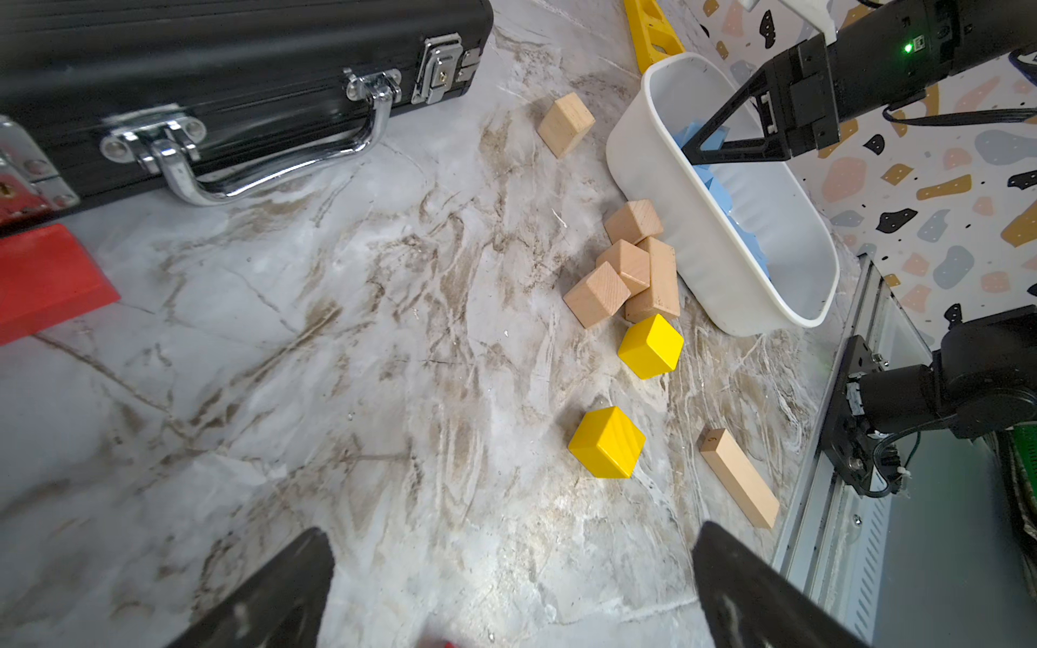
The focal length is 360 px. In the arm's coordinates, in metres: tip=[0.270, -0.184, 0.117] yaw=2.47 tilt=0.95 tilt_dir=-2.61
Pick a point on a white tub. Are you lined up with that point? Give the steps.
White tub: at (751, 304)
Spot straight below the gripper: (418, 521)
Error right in the picture ~ 0.249 m
Error up in the picture ~ 0.147 m
Picture right, in the arm's axes = (cos(yaw), sin(yaw)) = (cos(2.47), sin(2.47)) = (-0.783, 0.622)
Picture up, in the arm's axes = (-sin(yaw), cos(yaw)) = (-0.622, -0.783)
Move = error right * picture right + error up * picture up = 0.249 * (-0.783, 0.622) + 0.147 * (-0.622, -0.783) = (-0.286, 0.040) m
New position = tip + move = (0.270, -0.184) + (-0.286, 0.040) = (-0.016, -0.144) m
Distance to move = sqrt((-0.286)**2 + 0.040**2) = 0.289 m
Lined up (within 0.02 m)? 0.289 >= 0.02, so no
